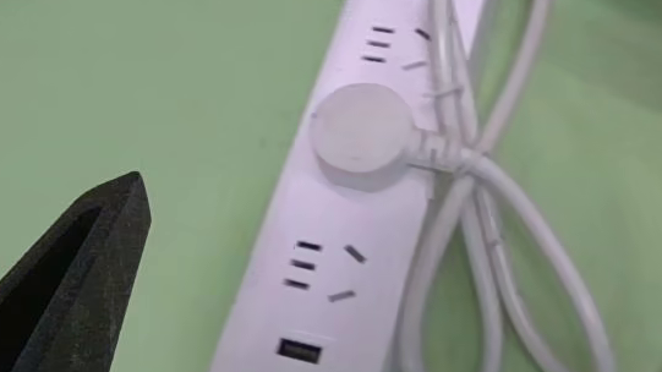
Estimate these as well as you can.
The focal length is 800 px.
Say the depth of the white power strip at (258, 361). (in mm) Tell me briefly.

223 mm or so.

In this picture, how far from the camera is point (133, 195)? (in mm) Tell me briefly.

Looks like 113 mm.

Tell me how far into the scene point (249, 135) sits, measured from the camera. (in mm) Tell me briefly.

Its depth is about 302 mm.

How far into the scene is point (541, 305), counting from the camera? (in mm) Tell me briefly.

252 mm from the camera.

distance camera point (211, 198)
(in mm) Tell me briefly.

Roughly 290 mm.

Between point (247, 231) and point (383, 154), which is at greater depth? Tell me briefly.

The more distant is point (247, 231).

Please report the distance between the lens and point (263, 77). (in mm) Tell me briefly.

Roughly 315 mm from the viewpoint.

